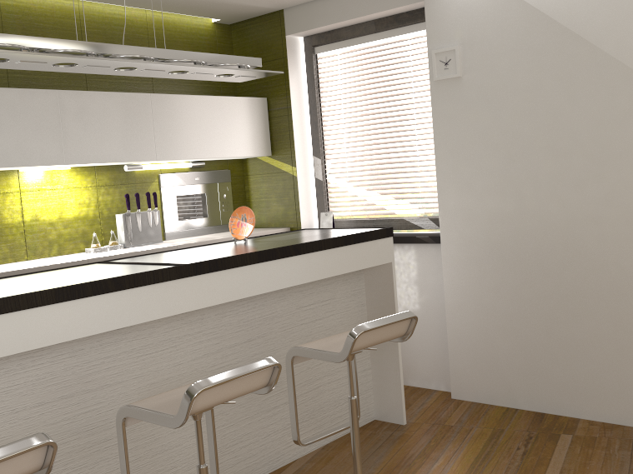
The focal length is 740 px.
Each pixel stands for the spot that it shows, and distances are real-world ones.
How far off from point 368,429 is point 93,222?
2174mm

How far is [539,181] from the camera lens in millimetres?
4092

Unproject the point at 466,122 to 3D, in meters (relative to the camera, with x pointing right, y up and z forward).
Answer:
(0.88, 0.68, 4.34)

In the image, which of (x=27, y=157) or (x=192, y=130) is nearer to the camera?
(x=27, y=157)

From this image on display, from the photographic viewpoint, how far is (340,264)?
150 inches

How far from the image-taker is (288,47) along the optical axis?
211 inches

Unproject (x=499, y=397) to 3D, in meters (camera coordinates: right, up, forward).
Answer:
(1.09, -0.96, 4.41)

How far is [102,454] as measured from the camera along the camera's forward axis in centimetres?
298

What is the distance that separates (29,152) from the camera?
4.10m

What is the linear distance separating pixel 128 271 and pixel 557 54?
2.52 m

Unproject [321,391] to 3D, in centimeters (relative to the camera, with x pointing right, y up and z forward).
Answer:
(3, -84, 400)

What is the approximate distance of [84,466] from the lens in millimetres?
2922

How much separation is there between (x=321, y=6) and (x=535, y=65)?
5.61 ft

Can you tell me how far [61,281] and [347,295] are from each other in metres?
1.78

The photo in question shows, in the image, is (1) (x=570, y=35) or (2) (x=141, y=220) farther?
(2) (x=141, y=220)

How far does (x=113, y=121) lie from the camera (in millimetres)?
4507

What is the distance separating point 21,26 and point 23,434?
2.69 metres

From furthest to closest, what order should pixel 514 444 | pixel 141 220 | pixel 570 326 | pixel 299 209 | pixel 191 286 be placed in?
1. pixel 299 209
2. pixel 141 220
3. pixel 570 326
4. pixel 514 444
5. pixel 191 286

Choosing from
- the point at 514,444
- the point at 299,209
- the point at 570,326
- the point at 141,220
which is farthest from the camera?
the point at 299,209

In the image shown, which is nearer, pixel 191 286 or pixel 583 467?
pixel 191 286

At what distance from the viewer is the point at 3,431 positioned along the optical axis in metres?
2.68

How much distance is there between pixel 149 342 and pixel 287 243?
2.88 feet

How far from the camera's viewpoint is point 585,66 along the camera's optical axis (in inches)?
152
